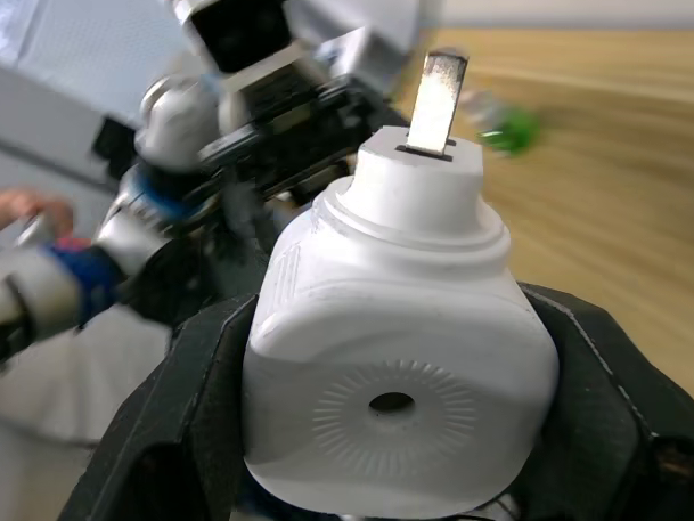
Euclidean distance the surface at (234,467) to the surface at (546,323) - 62 millimetres.
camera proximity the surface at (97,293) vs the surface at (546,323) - The surface at (546,323).
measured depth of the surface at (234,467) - 78 millimetres.
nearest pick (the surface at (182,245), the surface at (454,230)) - The surface at (454,230).
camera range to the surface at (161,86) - 276 millimetres.
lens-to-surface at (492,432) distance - 82 millimetres.
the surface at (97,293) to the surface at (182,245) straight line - 70 millimetres.
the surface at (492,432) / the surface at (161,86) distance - 281 millimetres.
